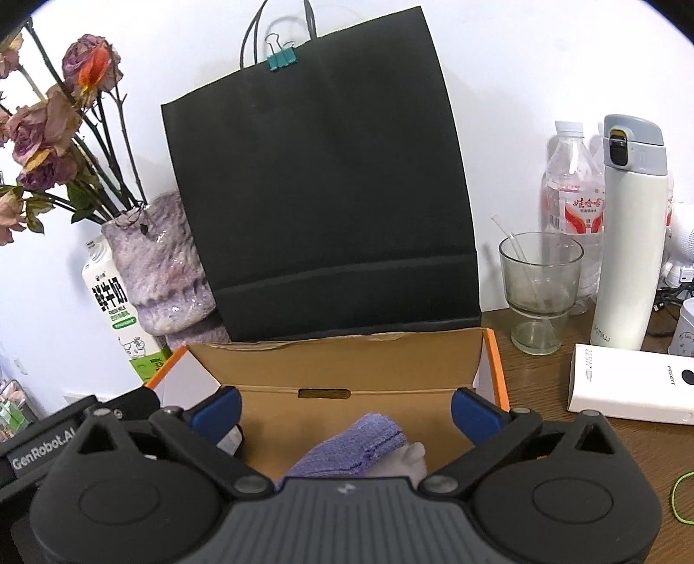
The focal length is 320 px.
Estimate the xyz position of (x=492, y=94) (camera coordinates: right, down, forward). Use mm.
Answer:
(156, -236, 264)

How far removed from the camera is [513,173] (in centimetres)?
30.8

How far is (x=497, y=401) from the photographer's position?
0.602ft

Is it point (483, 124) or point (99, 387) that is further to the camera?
point (99, 387)

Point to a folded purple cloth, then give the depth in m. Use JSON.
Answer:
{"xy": [351, 451], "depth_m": 0.183}

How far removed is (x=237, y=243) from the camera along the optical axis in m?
0.283

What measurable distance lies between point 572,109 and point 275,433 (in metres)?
0.487

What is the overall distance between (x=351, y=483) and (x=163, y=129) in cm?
45.7

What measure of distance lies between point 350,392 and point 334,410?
2.6 centimetres

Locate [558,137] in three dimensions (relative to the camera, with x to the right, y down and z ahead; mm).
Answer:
(227, -189, 254)

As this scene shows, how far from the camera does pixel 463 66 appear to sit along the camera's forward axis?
0.253 m

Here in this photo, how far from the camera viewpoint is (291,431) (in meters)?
0.296

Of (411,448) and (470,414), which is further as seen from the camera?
(411,448)

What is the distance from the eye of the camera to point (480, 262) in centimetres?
37.0

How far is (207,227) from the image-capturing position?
10.94 inches

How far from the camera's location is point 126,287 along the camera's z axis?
312 mm

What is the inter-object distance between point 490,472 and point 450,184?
206mm

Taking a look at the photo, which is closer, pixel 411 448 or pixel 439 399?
pixel 411 448
